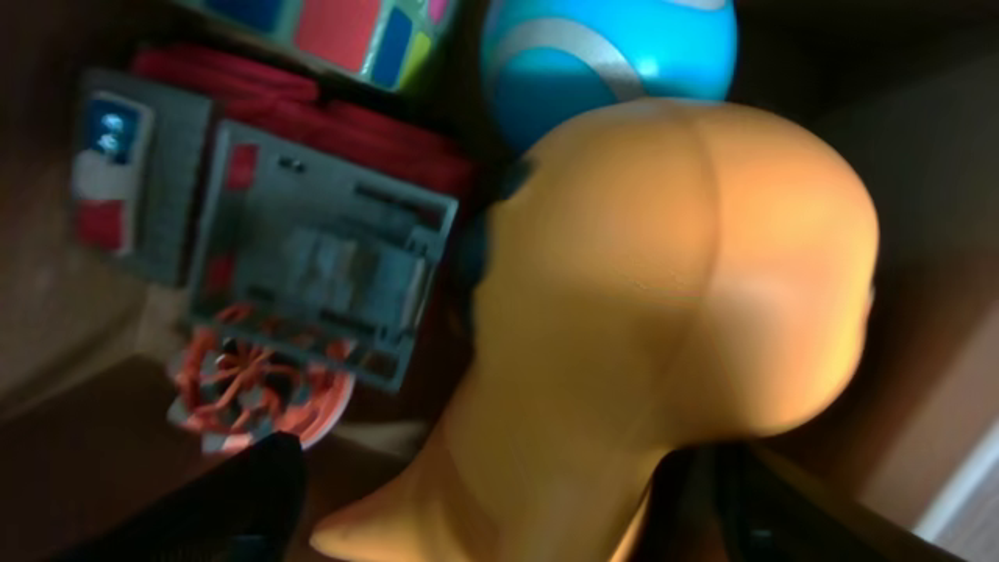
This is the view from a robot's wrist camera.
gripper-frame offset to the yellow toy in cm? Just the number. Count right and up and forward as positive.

2.7, 3.6, -0.2

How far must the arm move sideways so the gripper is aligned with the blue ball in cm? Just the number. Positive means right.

1.7

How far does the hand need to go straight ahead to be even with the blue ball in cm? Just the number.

4.2

